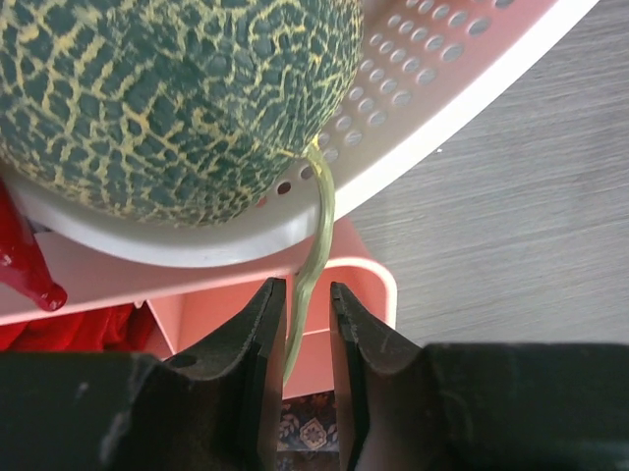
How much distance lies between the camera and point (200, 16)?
6.6 cm

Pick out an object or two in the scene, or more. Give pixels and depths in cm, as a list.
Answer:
- white basket (462, 88): 12.8 cm
- thin green stem (323, 233): 14.4 cm
- pink tray (369, 294): 21.8 cm
- netted melon (167, 98): 7.1 cm

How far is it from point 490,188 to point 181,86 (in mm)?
238

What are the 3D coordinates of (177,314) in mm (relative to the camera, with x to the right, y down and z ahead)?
(-77, 43, 216)

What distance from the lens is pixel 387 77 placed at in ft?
0.514

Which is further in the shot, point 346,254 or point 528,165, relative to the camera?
point 528,165

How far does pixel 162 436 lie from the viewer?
36 millimetres

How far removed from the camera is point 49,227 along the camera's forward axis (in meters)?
0.133

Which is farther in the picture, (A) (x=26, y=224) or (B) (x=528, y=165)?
(B) (x=528, y=165)

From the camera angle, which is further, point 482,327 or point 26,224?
point 482,327

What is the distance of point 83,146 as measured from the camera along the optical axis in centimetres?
7.5

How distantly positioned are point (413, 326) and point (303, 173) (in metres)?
0.224

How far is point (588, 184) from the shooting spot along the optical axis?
0.895 ft

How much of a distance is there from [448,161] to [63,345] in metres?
0.234

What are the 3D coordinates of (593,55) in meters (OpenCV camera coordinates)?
(0.158, -0.104, 0.217)

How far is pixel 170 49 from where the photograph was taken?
0.067 m

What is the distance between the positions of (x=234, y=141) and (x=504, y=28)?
0.103m

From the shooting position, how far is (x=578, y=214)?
28.8 cm
